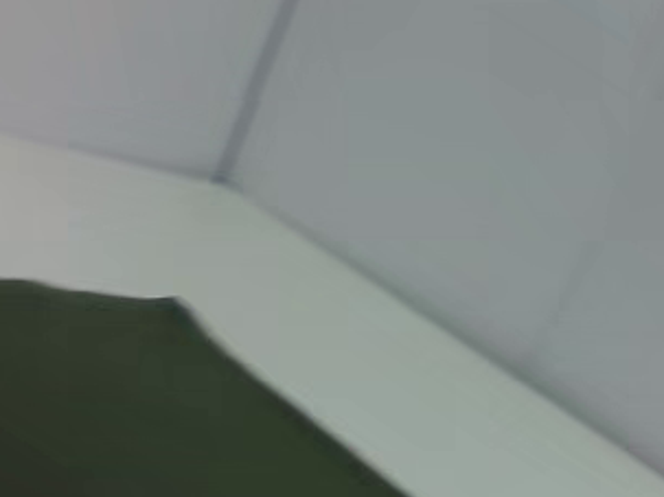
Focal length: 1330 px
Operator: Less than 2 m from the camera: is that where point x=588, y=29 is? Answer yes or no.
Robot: Yes.
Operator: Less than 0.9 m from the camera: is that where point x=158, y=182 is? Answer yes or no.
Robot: No.
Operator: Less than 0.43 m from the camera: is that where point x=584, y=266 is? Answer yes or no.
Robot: No.
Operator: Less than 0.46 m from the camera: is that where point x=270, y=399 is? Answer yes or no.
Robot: No.
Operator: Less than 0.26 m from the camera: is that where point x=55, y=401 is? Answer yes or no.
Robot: No.
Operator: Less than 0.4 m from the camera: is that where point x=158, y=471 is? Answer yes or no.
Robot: No.
